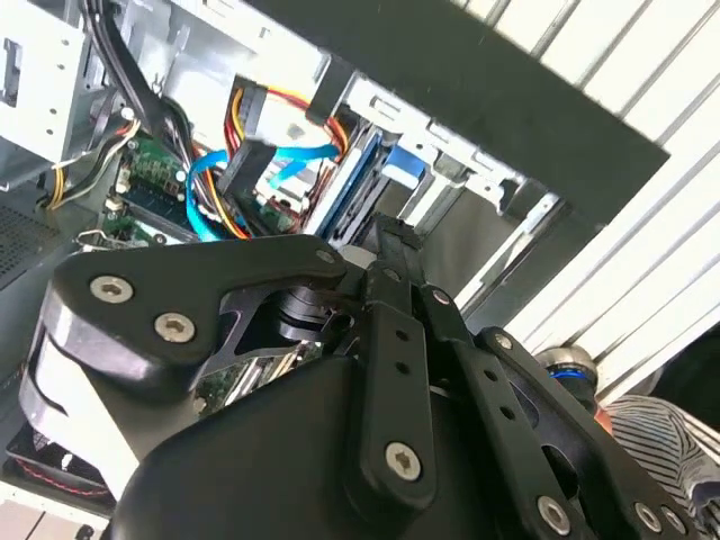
| the striped sleeve at (664, 428) camera distance | 0.710 metres. |
| the spot at pixel (537, 369) observed depth | 0.111 metres. |
| depth to the spot at pixel (444, 26) | 0.151 metres. |
| deeper of the spot at pixel (466, 39) and the spot at pixel (633, 215) | The spot at pixel (633, 215). |
| the spot at pixel (471, 135) distance from viewpoint | 0.169 metres. |
| the spot at pixel (342, 448) vs the spot at pixel (493, 362) closest | The spot at pixel (342, 448). |
